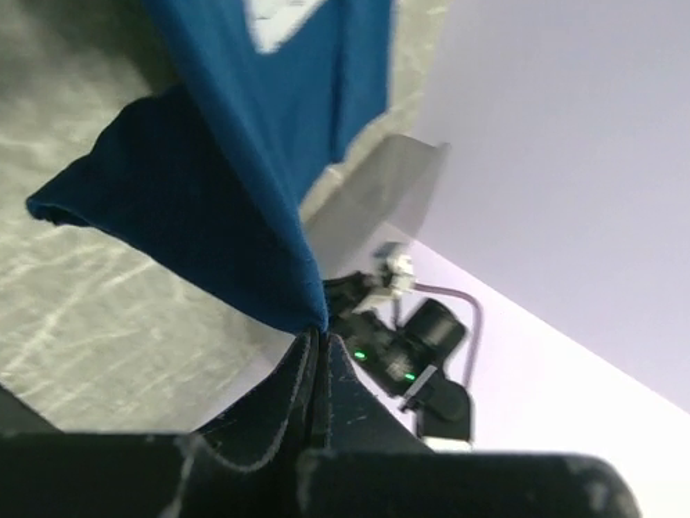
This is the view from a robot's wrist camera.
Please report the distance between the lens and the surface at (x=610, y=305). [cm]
Roughly 95.2 centimeters.
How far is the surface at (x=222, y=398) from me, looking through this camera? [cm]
91.6 centimeters.
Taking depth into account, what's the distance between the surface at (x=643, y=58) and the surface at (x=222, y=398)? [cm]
I'd say 78.7 centimeters.
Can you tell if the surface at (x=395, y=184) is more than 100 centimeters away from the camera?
No
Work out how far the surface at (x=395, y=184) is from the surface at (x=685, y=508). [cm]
roughly 76.2 centimeters
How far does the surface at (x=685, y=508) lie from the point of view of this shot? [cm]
92.8 centimeters from the camera.
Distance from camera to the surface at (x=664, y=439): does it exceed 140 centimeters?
No
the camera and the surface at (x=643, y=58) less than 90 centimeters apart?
Yes
